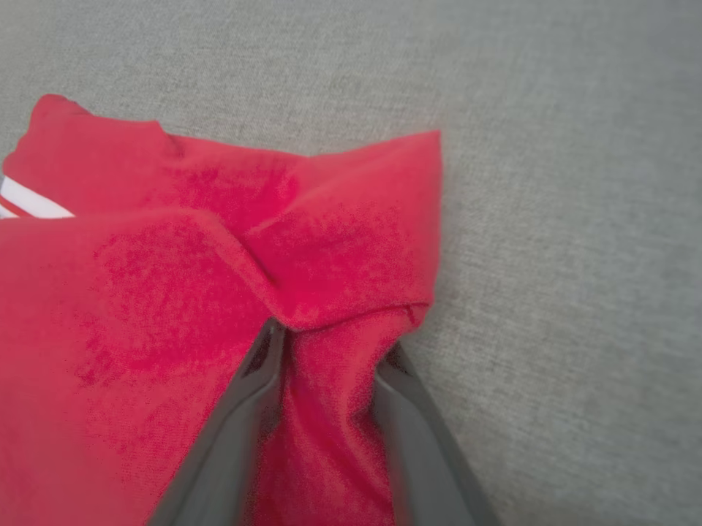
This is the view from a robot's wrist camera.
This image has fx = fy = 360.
Input: Please report the distance between the lens and point [669, 197]. Use inches. Leave out the unit.
Output: 3.5
Input: how far away is point [578, 118] from the camera in this shot
Use inches. Leave out the unit.
Output: 4.0
Input: Find out if point [466, 133] is farther than 2 inches from the camera
Output: yes
